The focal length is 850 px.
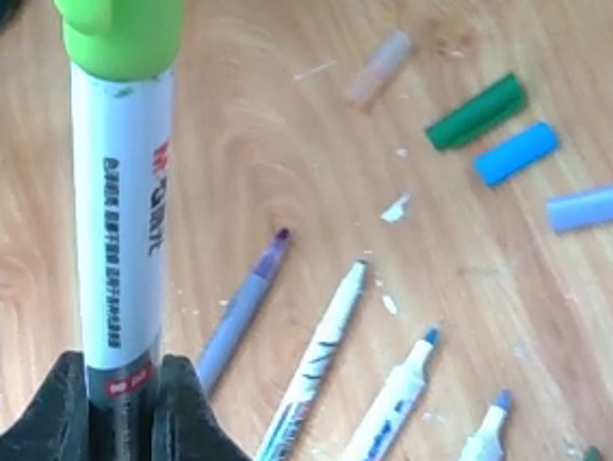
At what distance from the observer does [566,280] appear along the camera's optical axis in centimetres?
32.6

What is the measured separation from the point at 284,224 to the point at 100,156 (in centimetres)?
30.5

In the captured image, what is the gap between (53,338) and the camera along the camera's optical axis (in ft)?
1.381

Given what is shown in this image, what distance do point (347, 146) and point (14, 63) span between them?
0.264 meters

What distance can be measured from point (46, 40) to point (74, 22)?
49.2cm

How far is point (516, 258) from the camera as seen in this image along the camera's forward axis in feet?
1.108

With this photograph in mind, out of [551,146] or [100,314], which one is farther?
[551,146]

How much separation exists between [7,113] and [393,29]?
0.253 metres

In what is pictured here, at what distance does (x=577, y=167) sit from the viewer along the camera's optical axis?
34.3 centimetres

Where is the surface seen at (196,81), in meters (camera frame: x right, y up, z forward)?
(-0.060, 0.080, 0.455)

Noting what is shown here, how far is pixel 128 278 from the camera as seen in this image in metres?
0.098

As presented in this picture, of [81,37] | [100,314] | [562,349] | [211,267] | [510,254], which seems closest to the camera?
[81,37]

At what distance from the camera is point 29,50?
535 mm

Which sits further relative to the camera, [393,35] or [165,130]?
[393,35]

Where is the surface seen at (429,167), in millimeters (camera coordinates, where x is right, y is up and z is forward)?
(50, 26, 371)

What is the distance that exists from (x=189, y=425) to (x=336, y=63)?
329 millimetres

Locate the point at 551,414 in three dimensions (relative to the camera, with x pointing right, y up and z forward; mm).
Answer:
(84, -64, 308)

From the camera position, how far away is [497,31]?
0.386 m

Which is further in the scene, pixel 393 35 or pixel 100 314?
pixel 393 35

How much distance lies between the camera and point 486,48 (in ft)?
1.262

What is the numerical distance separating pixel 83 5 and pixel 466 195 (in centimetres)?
29.7

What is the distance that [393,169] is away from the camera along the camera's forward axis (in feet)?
1.240

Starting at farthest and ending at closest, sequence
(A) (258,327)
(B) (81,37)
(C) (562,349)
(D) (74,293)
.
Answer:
(D) (74,293)
(A) (258,327)
(C) (562,349)
(B) (81,37)
